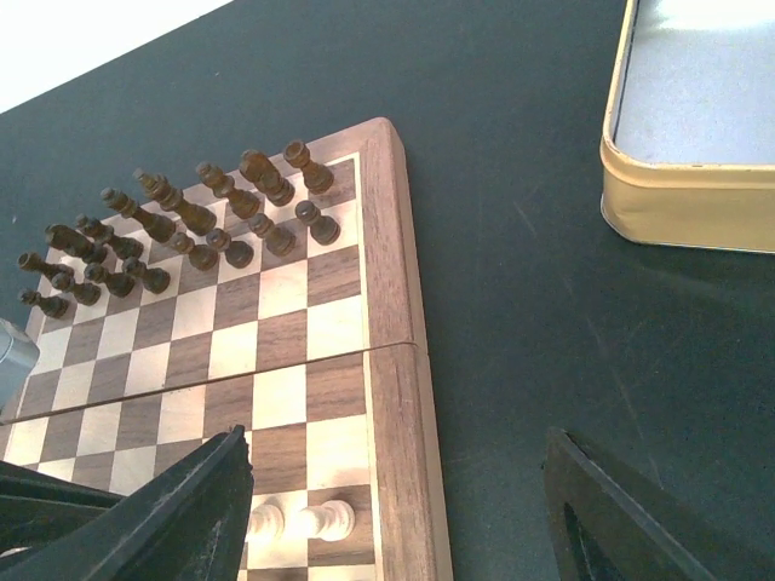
By how much should the gripper move forward to bring its tips level with the board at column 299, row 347? A rough figure will do.

0.13 metres

Is the board right of the gripper or left of it?

Left

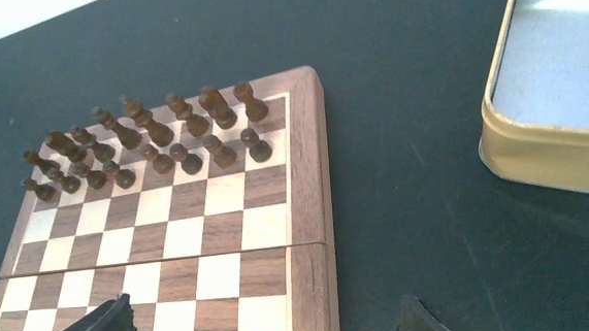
By how much should the gripper move forward to bring its tips level with the board at column 200, row 244? A rough figure will do.

0.15 metres

Is the board at column 200, row 244 right of the gripper or left of it?

Left

